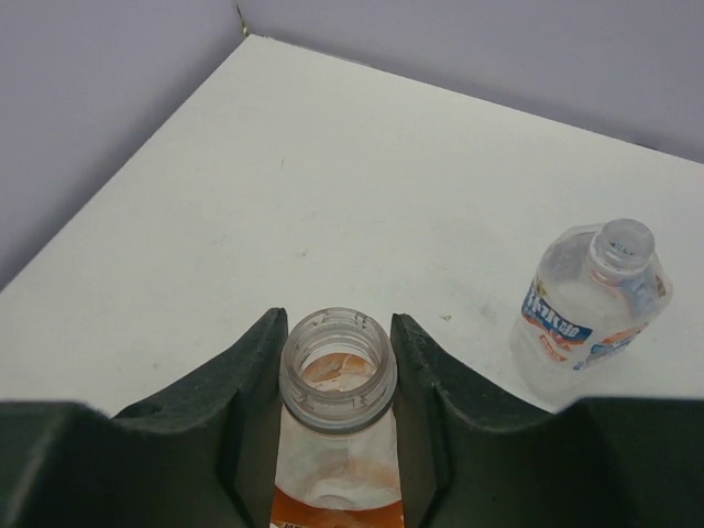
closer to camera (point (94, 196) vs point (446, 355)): Point (446, 355)
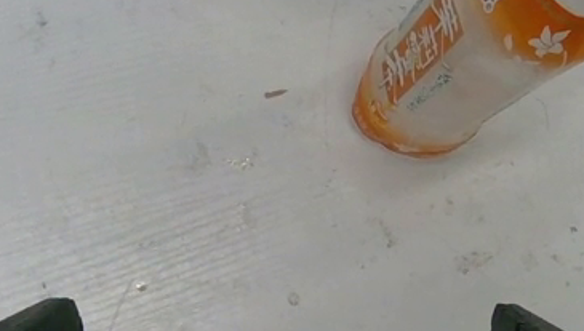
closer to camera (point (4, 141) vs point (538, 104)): Point (4, 141)
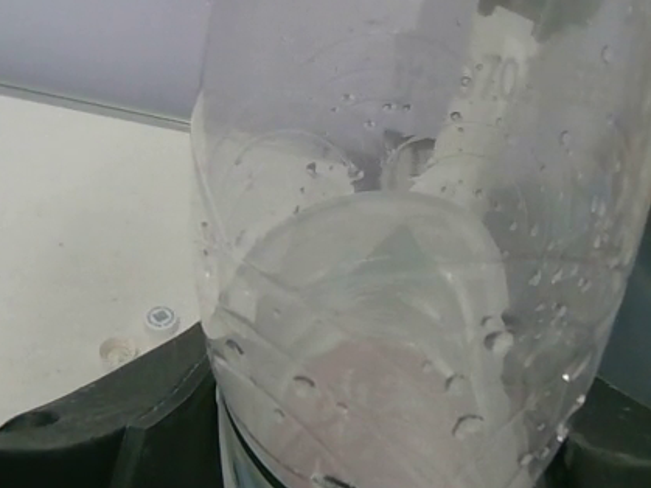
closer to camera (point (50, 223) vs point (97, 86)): Point (50, 223)
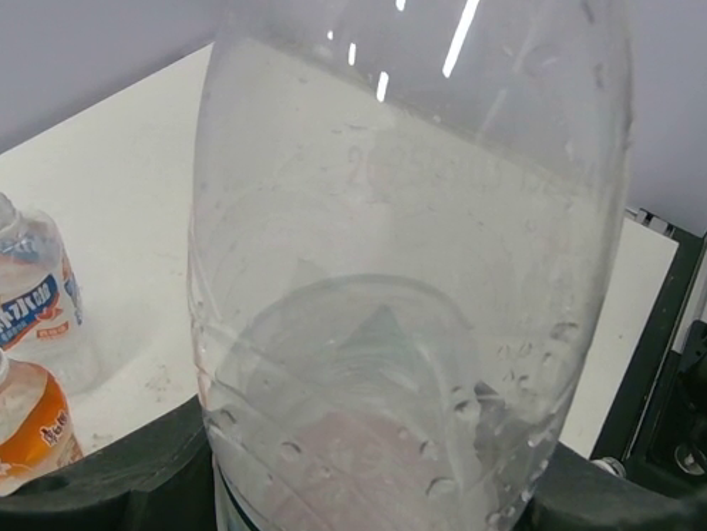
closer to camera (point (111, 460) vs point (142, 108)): Point (111, 460)
